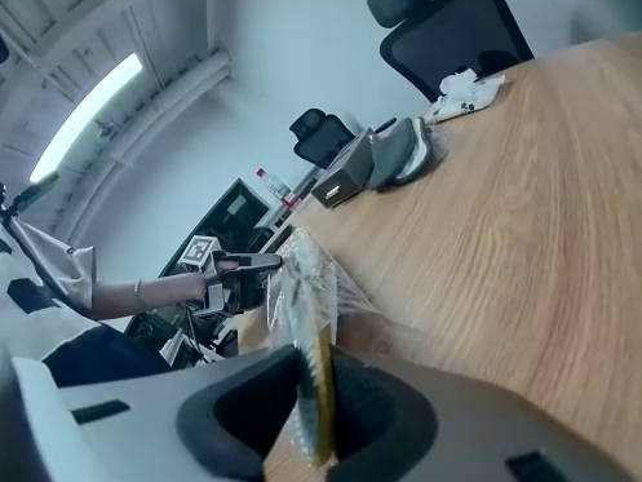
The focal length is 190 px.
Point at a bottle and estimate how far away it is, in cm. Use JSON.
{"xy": [279, 190], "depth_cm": 75.7}
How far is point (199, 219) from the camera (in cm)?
248.6
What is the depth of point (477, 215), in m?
0.140
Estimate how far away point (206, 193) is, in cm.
246.4
